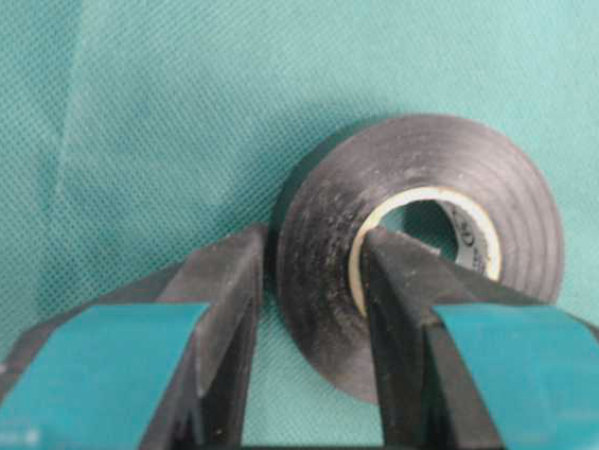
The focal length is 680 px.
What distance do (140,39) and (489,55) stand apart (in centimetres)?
8.6

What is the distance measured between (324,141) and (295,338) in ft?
0.15

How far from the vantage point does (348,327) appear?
15.0 centimetres

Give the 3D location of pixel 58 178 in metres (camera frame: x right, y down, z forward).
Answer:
(-0.054, -0.010, 0.151)

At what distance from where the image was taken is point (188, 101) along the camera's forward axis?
155 millimetres

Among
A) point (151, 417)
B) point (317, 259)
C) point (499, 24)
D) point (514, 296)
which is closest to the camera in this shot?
point (151, 417)

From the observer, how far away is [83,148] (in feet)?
0.50

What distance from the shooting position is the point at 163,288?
11.0 centimetres

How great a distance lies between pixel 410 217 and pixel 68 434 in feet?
0.38

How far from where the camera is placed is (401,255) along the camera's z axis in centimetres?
12.7

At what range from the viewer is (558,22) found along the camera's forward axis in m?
0.17

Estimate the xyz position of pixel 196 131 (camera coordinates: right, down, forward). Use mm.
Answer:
(-24, -22, 156)

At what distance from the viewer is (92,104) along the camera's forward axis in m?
0.15

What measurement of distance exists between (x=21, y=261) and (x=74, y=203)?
0.02 m

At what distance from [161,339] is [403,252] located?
56 millimetres

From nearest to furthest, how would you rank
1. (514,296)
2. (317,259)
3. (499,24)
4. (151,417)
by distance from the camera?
(151,417)
(514,296)
(317,259)
(499,24)

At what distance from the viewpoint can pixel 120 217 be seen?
0.16 m

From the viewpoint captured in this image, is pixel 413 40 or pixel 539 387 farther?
pixel 413 40

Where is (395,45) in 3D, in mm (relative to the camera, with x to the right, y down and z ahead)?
(23, -44, 164)

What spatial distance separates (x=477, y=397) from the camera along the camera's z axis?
76mm

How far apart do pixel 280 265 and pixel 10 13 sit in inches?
3.13

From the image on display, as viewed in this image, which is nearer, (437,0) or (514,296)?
(514,296)
